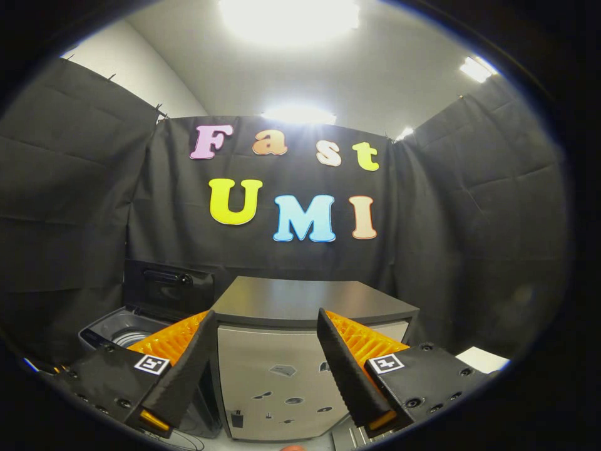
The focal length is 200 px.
The camera is separated from pixel (358, 259) by 120.2 cm.
The segment joining the round tub seen at (131, 339) and the grey cabinet seen at (272, 376) has a length of 51.1 cm.
Of the two, the round tub seen at (131, 339) and the grey cabinet seen at (272, 376), the one nearest the camera is the grey cabinet.
Of pixel (348, 240) and pixel (243, 357), nearest the camera position is pixel (243, 357).
